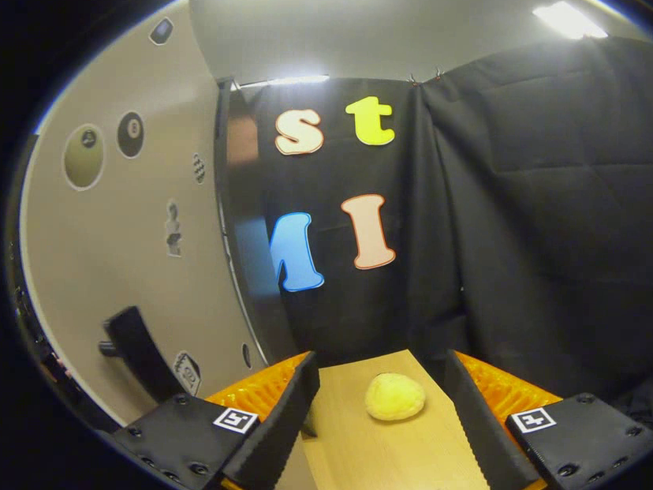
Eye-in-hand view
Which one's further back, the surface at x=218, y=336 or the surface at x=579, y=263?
the surface at x=579, y=263
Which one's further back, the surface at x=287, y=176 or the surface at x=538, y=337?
the surface at x=287, y=176
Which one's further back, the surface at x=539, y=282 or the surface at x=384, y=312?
the surface at x=384, y=312
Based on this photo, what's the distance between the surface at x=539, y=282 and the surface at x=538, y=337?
20 cm
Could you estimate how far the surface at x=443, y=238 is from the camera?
85 cm
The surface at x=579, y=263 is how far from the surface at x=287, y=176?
98 cm
